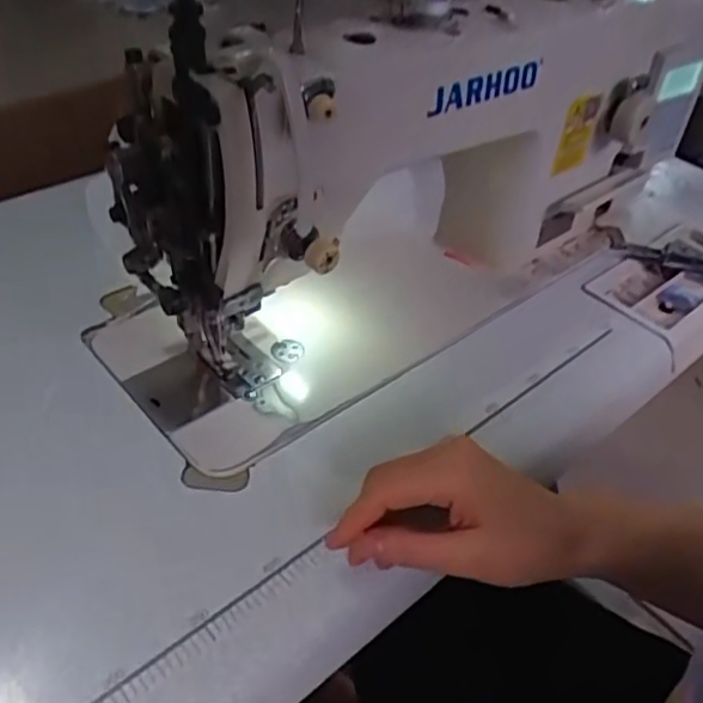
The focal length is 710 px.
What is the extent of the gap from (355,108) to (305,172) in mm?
47

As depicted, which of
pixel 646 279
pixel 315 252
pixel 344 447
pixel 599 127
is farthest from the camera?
pixel 646 279

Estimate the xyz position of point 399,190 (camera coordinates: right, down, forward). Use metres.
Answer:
(0.039, -0.131, 0.581)

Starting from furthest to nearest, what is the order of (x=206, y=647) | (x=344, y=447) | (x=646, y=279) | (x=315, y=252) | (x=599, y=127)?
(x=646, y=279) → (x=599, y=127) → (x=344, y=447) → (x=315, y=252) → (x=206, y=647)

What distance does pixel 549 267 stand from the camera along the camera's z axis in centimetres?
67.5

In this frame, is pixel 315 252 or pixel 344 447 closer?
pixel 315 252

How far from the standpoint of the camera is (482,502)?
15.25 inches

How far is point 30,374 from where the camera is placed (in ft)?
1.654

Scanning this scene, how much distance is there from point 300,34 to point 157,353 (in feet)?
0.824

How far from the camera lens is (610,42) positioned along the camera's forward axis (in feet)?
1.884

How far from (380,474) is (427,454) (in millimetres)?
29

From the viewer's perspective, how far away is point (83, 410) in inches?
18.73

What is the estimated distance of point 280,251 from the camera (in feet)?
1.444

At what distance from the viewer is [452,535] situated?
1.273ft

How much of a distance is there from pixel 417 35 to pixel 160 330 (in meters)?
0.289

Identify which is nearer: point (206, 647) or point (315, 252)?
point (206, 647)

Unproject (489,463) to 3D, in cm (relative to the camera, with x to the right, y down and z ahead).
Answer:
(7.9, 6.4, 41.4)

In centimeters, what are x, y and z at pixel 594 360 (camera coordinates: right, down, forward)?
(19.5, 0.7, 58.1)

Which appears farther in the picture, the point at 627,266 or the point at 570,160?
the point at 627,266

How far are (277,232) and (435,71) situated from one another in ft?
0.487

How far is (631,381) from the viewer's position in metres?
0.582

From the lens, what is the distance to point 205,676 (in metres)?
0.363

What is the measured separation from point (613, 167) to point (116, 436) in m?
0.521
